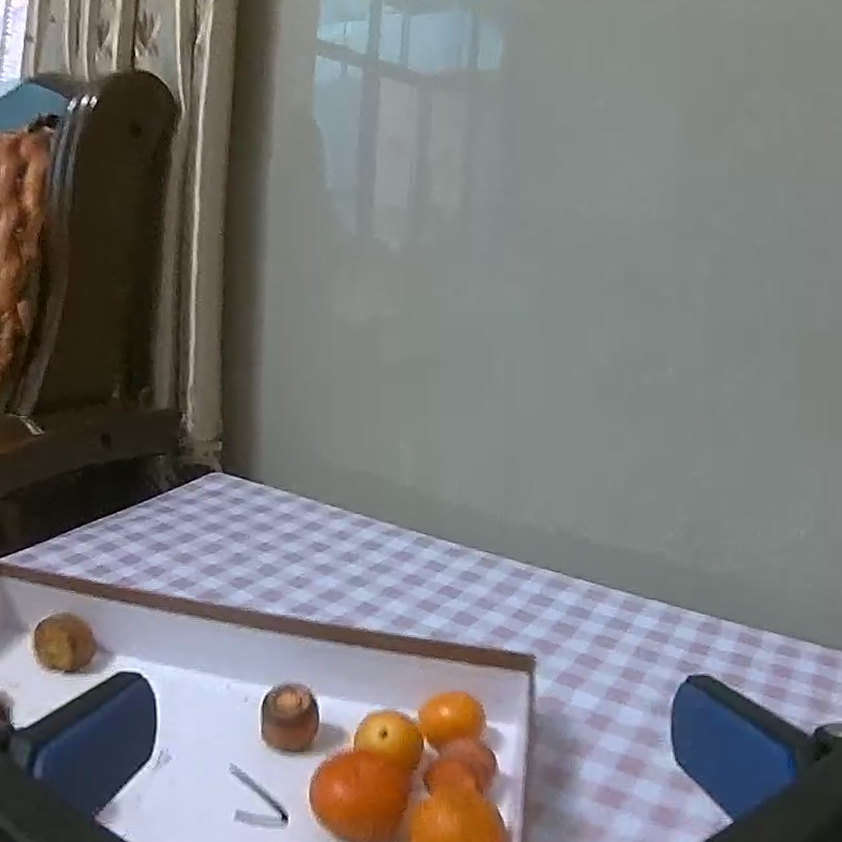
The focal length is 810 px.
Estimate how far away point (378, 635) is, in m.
0.42
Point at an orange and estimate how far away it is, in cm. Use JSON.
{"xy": [456, 826], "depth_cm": 30.3}
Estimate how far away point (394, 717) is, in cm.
36.8
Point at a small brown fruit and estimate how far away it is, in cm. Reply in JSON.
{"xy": [289, 705], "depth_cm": 37.9}
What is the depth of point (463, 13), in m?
0.59
